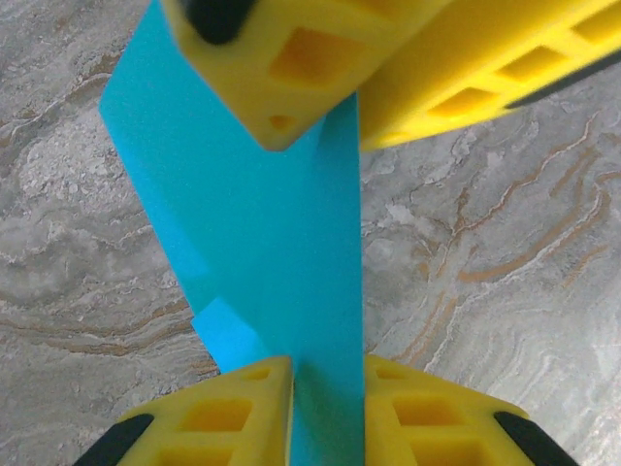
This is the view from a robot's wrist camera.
From the viewpoint of this photo, the spot at pixel x=122, y=219 is 0.140 meters away.
Relative to the camera, the spot at pixel x=139, y=417 sits at a depth of 0.063 meters.
From where the picture was taken, the spot at pixel x=255, y=282 is about 0.114 meters away.
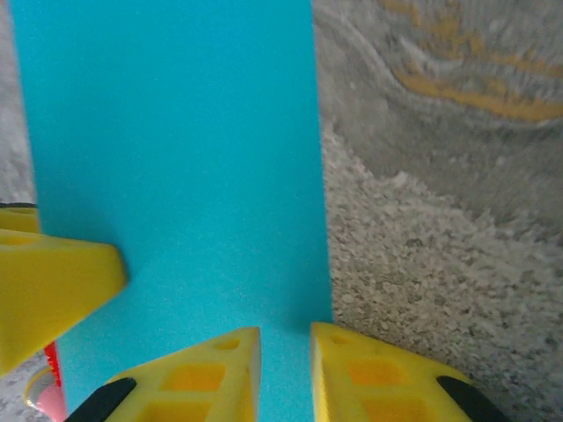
From the viewpoint of this photo, the paper at x=177, y=158 is 0.101 meters away.
Relative to the camera, the spot at pixel x=22, y=315 sits at a depth of 0.088 meters.
From where the picture was taken, the spot at pixel x=366, y=338 is about 0.080 meters away.
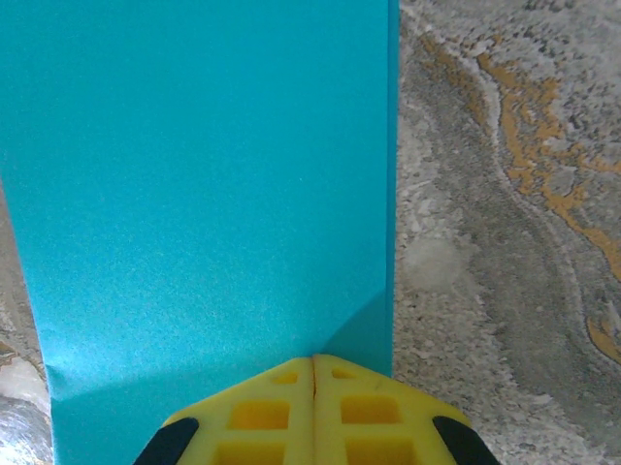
From the viewpoint of this photo, the sheet at x=195, y=195 is 0.086 meters away.
Relative to the camera, the spot at pixel x=341, y=248 sits at a depth of 0.081 meters.
From where the picture was taken, the spot at pixel x=56, y=425 is about 0.117 meters away.
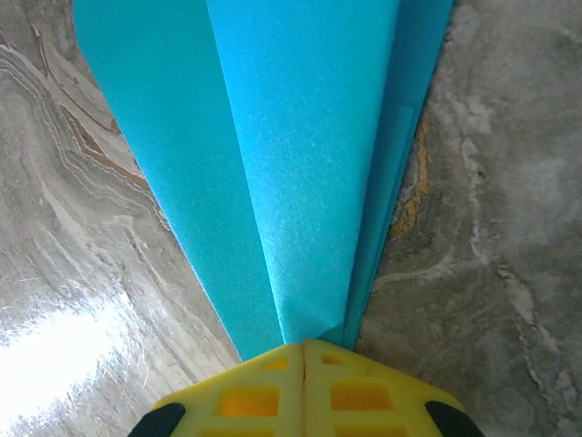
From the viewpoint of this photo, the layers at x=300, y=128 is 0.080 meters away.
Relative to the camera, the spot at pixel x=421, y=49 sits at a depth of 0.065 meters.
From where the picture was taken, the spot at pixel x=197, y=375 is about 0.119 meters away.
